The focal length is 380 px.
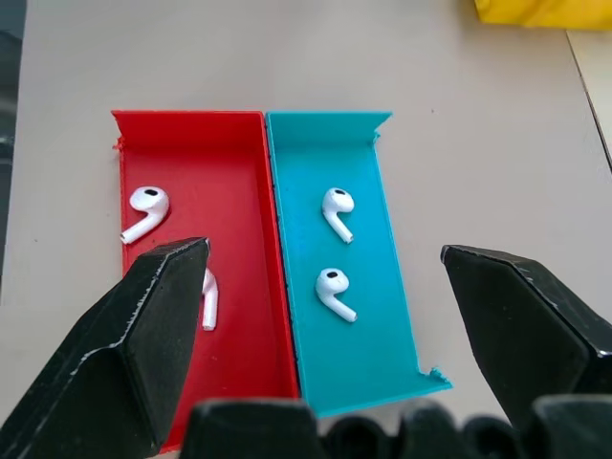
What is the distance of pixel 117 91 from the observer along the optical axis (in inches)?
8.27

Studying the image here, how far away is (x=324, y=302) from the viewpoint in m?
0.200

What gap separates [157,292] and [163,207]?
13.0 cm

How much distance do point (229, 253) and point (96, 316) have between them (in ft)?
0.449

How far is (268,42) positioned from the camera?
0.242 meters

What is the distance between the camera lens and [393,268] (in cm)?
21.6

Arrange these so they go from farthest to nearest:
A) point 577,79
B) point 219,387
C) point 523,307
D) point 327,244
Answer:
point 577,79 → point 327,244 → point 219,387 → point 523,307

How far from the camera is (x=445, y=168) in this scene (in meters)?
0.242

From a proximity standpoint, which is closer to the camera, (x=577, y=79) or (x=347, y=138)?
(x=347, y=138)

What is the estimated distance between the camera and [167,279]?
72 mm

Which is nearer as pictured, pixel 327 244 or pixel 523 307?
pixel 523 307

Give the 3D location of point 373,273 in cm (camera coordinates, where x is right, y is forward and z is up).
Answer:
(4.0, 21.3, -2.5)

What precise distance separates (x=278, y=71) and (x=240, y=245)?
11.6 cm

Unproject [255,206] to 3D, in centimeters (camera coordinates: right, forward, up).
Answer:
(-2.5, 20.9, 1.3)

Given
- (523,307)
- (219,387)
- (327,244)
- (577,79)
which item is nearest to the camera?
(523,307)

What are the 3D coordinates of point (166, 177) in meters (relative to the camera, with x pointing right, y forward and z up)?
(-0.072, 0.201, 0.028)

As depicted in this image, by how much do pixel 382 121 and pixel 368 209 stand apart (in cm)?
5.2

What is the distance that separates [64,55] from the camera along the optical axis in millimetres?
210

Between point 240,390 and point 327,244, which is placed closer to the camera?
point 240,390

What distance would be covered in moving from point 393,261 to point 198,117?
0.131 metres

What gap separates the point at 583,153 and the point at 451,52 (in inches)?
4.72

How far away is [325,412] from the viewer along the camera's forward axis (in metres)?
0.170

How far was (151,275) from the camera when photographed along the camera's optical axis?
7.0cm
